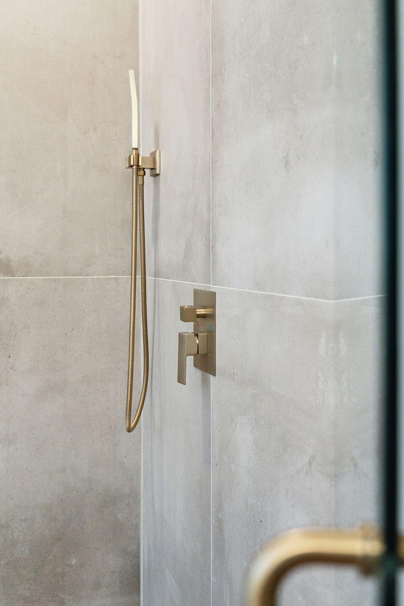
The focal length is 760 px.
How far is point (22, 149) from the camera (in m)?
2.05
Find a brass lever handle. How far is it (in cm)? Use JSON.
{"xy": [189, 350], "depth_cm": 160.5}
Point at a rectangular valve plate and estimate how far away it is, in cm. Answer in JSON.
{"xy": [207, 328], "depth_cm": 161.0}
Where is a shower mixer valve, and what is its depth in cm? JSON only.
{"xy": [199, 335], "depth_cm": 161.7}
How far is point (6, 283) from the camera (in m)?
2.06
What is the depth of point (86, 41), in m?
2.09
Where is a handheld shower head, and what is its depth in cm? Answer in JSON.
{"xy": [134, 109], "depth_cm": 195.0}
